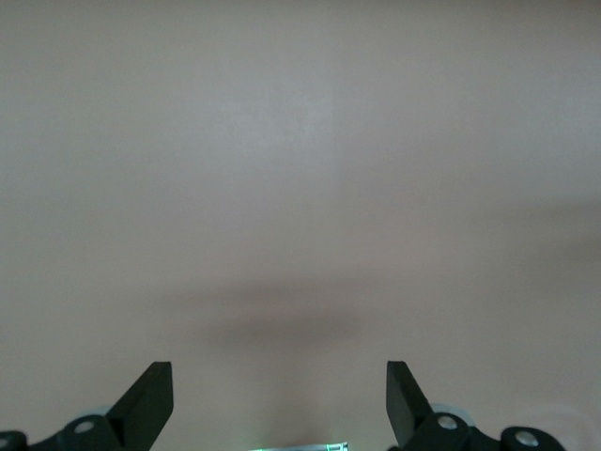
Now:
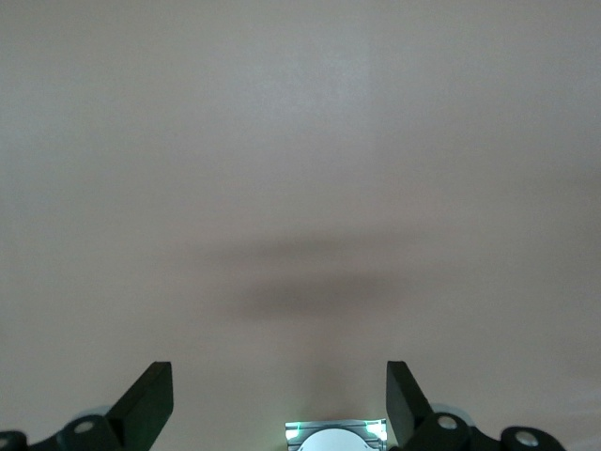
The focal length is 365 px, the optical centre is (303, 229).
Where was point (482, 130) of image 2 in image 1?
[430, 167]
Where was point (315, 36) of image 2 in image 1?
[284, 79]
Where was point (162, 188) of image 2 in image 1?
[133, 211]
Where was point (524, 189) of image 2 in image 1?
[468, 220]
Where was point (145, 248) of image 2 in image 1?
[111, 271]
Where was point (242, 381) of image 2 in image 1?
[205, 407]
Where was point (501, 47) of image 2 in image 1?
[445, 98]
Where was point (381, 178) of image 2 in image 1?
[343, 208]
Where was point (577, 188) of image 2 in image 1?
[511, 220]
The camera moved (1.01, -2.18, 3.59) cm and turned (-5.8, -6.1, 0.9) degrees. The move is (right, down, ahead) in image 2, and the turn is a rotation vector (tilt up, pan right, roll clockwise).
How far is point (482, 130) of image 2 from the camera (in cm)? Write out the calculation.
Match in image 1: (430, 167)
Lens distortion: small
Corrected for the turn = (430, 167) rotated by (5.8, 6.1, -0.9) degrees = (478, 122)
Parallax in y = 122 - 130 = -8 px, too small to triangulate
Depth by eye ≈ 57.5 cm
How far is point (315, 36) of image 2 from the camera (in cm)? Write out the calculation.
Match in image 1: (284, 79)
Lens distortion: small
Corrected for the turn = (284, 79) rotated by (5.8, 6.1, -0.9) degrees = (320, 34)
Parallax in x = 320 - 315 = 5 px, too small to triangulate
Depth by eye ≈ 55.0 cm
